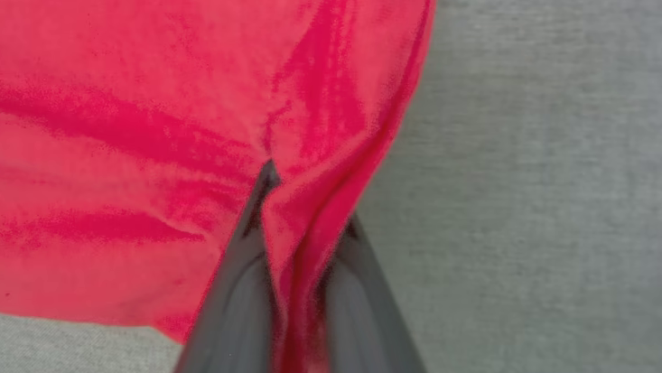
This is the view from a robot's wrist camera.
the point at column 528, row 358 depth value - 0.143 metres
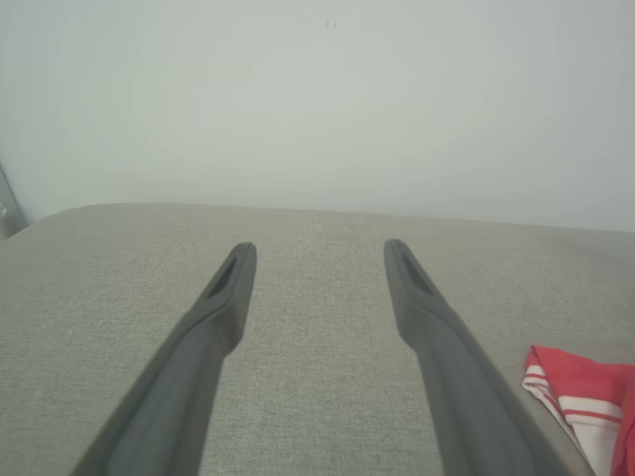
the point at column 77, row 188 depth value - 0.691 metres
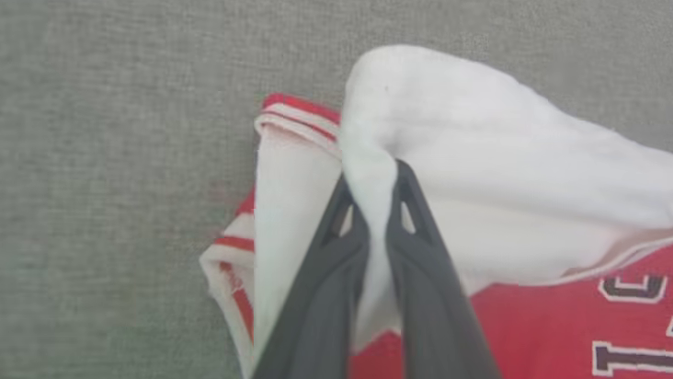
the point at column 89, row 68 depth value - 0.161 metres
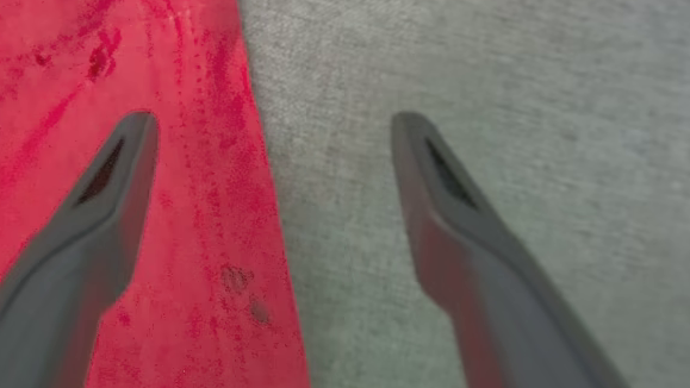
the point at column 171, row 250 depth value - 0.130 metres
